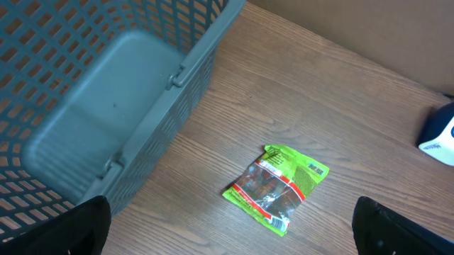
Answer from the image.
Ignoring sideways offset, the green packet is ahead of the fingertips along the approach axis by 283mm.
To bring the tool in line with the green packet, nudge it right.
